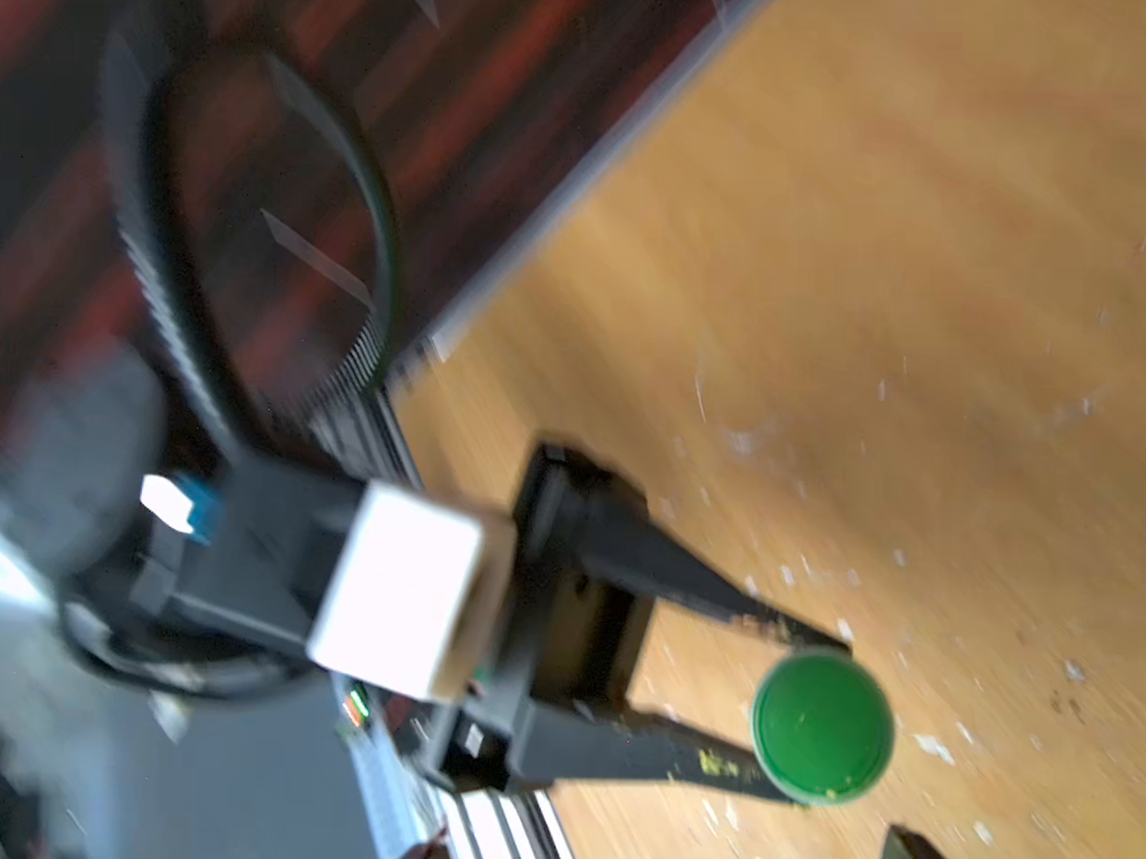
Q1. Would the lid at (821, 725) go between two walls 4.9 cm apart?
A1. yep

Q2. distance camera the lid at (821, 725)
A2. 14.1 cm, roughly.

